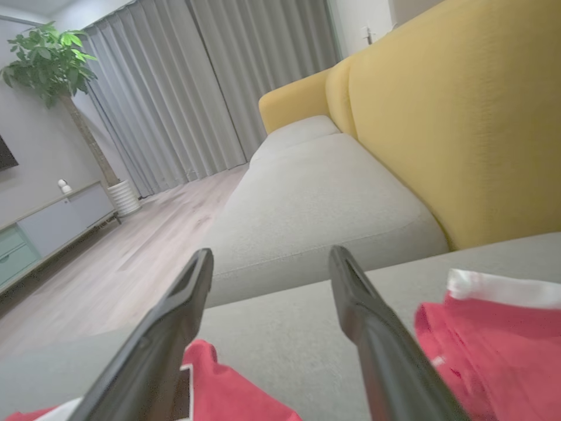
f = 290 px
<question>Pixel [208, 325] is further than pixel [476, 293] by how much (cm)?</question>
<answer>17.7</answer>
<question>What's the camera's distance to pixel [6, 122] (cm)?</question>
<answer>242.8</answer>
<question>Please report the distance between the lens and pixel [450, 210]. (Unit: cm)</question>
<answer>53.8</answer>
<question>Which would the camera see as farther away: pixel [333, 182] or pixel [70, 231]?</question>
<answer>pixel [70, 231]</answer>
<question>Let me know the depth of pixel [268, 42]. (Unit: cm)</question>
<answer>339.3</answer>
